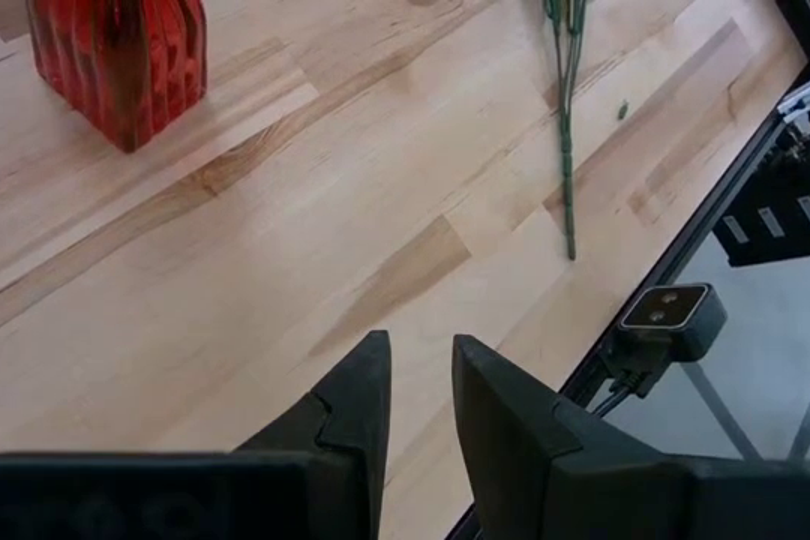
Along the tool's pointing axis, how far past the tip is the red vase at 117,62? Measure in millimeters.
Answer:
99
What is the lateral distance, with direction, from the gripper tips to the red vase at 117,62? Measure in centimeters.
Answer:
10.9 left
